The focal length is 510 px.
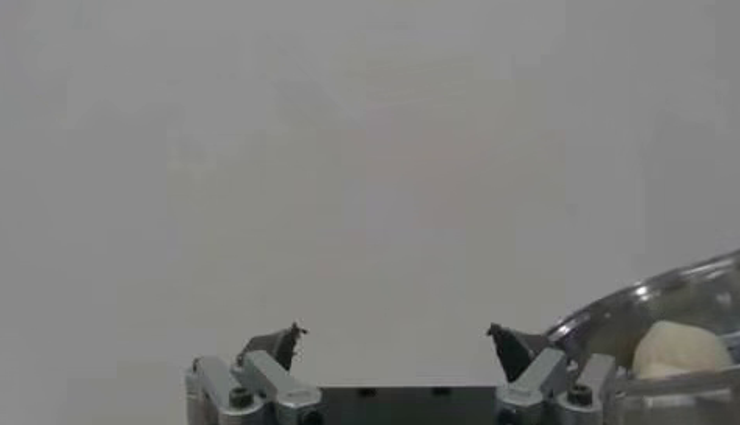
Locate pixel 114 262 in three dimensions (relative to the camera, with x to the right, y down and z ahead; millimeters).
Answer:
(-331, 65, 659)

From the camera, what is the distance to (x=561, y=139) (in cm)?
64.1

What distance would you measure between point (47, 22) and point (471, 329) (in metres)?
0.674

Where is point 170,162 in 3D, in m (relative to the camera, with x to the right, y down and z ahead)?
(-0.257, -0.064, 0.658)

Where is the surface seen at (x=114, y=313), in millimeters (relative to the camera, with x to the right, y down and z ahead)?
(-331, 131, 657)

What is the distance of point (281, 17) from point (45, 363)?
1.778 ft

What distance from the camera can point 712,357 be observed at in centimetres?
40.6

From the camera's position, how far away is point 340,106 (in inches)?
25.68

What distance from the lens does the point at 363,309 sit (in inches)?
25.42

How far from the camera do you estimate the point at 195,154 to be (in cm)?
65.7

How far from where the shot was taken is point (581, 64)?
2.110 ft

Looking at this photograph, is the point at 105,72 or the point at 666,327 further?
the point at 105,72

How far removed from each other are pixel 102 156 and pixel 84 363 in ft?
0.884

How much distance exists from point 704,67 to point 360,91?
0.433 metres

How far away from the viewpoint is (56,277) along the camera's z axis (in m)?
0.661

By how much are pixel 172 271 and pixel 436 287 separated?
0.339 metres

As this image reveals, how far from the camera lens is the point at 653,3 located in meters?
0.644

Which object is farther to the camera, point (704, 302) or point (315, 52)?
point (315, 52)

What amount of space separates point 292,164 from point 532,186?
303 mm

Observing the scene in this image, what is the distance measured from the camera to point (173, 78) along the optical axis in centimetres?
65.9

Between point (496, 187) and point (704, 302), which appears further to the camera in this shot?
point (496, 187)
